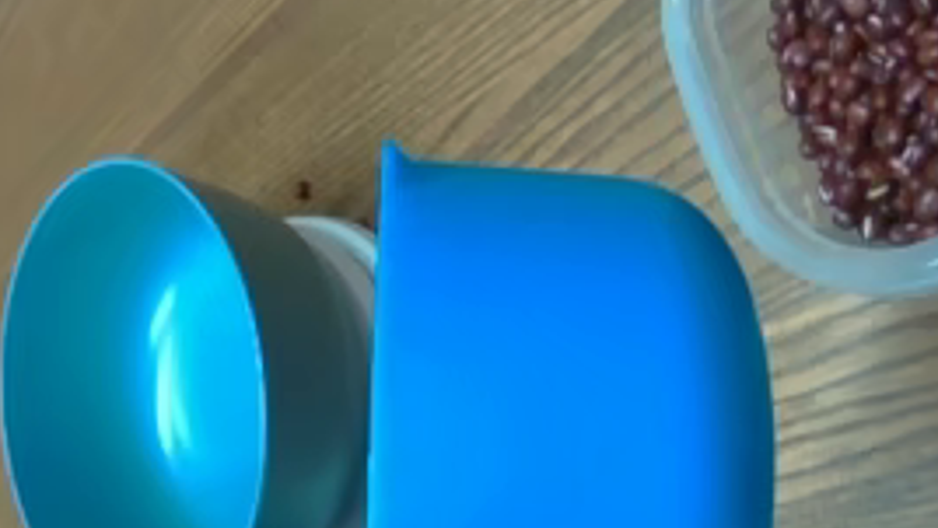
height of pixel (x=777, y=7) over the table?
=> 44 millimetres
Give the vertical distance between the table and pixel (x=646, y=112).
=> 0 millimetres
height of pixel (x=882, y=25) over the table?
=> 45 millimetres
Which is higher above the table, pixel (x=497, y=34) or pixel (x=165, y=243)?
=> Pixel (x=165, y=243)
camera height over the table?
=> 320 millimetres
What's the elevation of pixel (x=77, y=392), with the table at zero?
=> 75 millimetres
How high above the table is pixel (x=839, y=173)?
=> 50 millimetres
